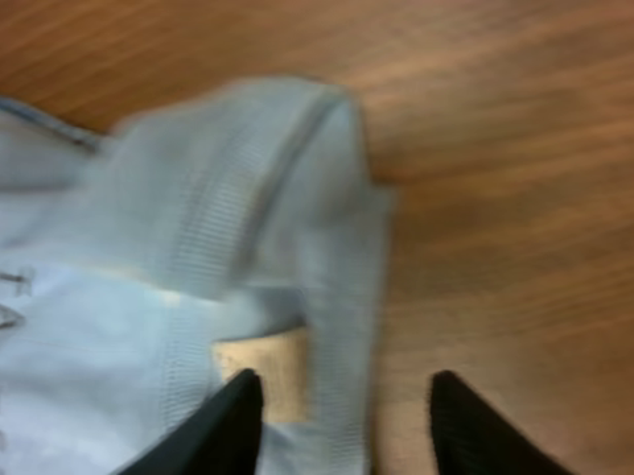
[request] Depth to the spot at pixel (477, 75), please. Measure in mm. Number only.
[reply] 148
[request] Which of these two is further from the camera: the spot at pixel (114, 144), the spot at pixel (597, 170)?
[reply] spot at pixel (114, 144)
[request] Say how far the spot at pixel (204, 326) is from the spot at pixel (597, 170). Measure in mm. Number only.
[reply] 151
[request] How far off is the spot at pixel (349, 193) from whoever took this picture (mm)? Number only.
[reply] 160
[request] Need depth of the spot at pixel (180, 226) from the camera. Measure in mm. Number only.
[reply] 152
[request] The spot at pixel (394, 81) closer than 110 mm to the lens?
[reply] no
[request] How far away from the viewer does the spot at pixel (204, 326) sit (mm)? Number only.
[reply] 157
